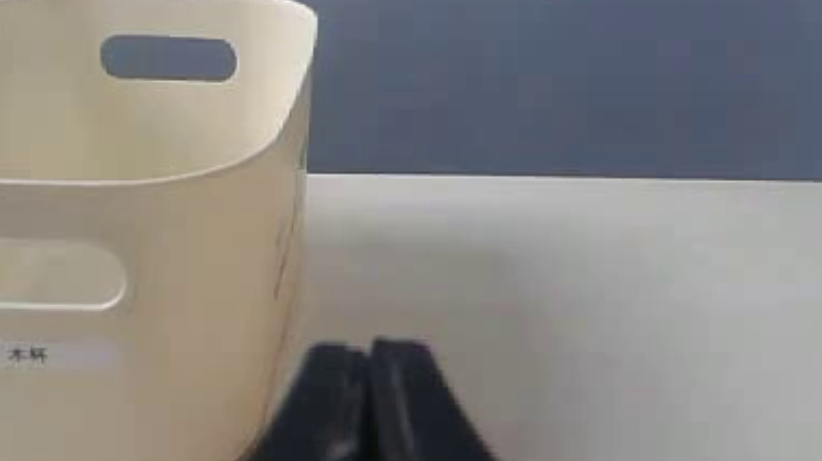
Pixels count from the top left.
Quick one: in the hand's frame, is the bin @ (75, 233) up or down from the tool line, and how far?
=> Move the gripper 8.6 centimetres down.
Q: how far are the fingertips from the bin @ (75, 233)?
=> Around 26.2 centimetres to the bin.
